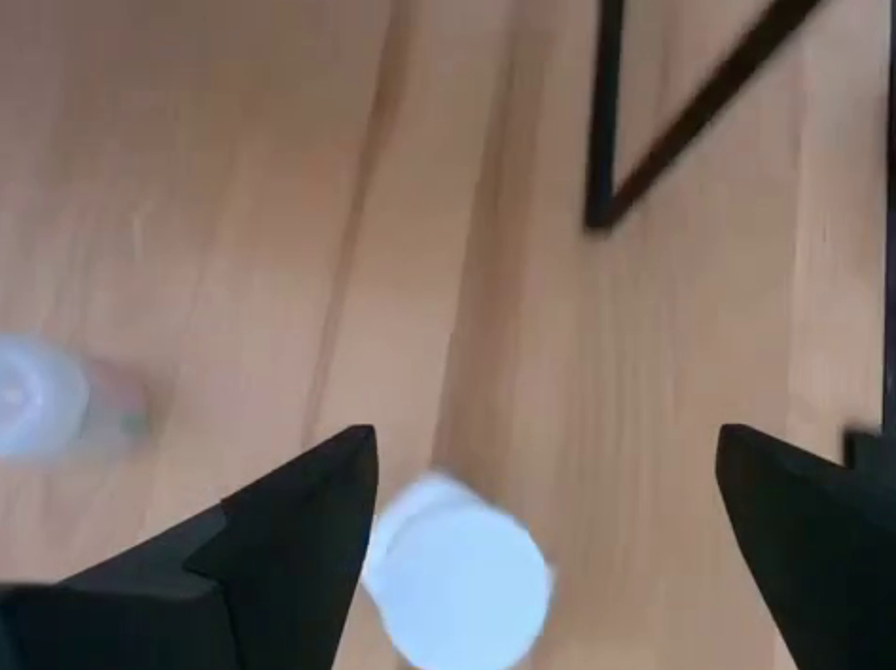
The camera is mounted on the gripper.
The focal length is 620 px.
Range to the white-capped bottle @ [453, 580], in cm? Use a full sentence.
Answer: The range from the camera to the white-capped bottle @ [453, 580] is 14.3 cm.
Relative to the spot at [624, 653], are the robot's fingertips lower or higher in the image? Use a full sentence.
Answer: The robot's fingertips are higher in the image.
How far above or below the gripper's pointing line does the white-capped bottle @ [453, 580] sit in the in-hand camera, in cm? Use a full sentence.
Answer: Relative to where the jaws point in the wrist view, the white-capped bottle @ [453, 580] is 4.5 cm down.
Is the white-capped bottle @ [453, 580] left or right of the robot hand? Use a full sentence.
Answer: From the hand's current position, the white-capped bottle @ [453, 580] is to the left.
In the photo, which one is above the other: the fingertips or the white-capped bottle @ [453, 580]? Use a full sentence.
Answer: The fingertips appear above the white-capped bottle @ [453, 580] in the photo.
